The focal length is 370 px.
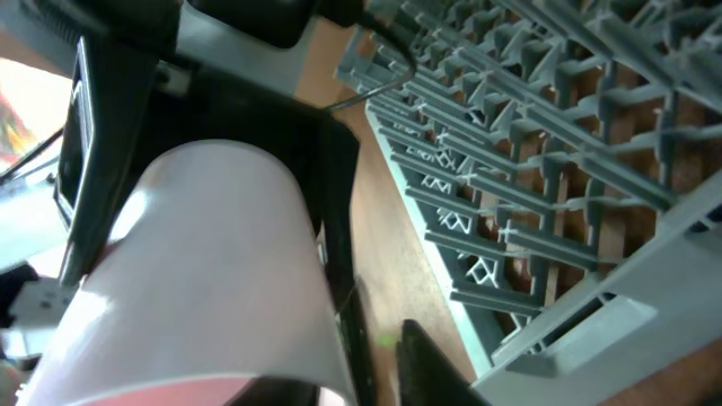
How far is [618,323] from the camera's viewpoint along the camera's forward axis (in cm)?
17.2

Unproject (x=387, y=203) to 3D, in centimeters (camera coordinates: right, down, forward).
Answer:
(4.2, 0.2, 51.9)

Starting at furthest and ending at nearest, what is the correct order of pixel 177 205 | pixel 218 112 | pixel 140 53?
pixel 218 112 > pixel 140 53 > pixel 177 205

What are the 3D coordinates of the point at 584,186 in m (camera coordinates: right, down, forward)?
(0.164, -0.011, 0.262)

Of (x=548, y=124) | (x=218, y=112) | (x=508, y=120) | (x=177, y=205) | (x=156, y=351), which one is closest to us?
(x=156, y=351)

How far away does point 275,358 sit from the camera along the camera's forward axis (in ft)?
0.216

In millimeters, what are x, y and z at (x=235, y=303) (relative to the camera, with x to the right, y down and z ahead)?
(-24, 20, 72)

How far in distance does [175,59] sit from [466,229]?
0.925 ft

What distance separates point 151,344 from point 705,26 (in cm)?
31.2

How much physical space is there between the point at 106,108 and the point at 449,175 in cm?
31.8

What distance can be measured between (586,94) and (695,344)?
18.8cm

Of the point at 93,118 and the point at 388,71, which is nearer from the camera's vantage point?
the point at 93,118

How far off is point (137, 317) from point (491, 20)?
43.8 centimetres

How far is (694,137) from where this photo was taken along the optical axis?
206 mm

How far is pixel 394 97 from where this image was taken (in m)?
0.517

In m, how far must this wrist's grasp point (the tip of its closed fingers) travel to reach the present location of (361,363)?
0.406

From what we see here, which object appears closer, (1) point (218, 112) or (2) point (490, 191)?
(1) point (218, 112)

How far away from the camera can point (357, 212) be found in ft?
1.970

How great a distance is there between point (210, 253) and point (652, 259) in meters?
0.154

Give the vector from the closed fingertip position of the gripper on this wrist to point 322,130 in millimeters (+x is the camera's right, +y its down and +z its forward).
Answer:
(-15, -66, 62)

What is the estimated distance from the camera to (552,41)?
309 millimetres

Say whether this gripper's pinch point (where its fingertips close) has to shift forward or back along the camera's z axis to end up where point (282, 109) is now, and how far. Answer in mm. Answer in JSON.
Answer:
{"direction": "forward", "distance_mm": 56}

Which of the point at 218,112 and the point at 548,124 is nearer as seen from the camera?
the point at 218,112

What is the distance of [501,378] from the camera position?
183 mm

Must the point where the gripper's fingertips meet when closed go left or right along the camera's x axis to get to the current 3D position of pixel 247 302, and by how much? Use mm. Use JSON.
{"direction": "left", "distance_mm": 22}

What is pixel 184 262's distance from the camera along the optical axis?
0.079 metres

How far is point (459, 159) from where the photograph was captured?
1.261 feet
